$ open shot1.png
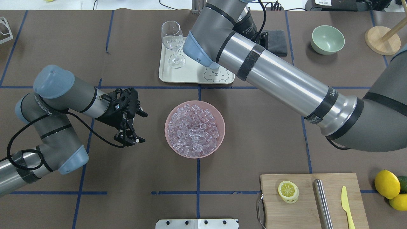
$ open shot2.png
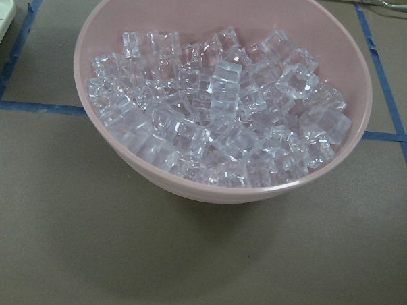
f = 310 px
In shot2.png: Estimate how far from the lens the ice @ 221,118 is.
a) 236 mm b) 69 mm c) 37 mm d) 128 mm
a) 236 mm
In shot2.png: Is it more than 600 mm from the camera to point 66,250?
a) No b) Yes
a) No
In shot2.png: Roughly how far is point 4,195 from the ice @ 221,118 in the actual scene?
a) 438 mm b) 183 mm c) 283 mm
b) 183 mm
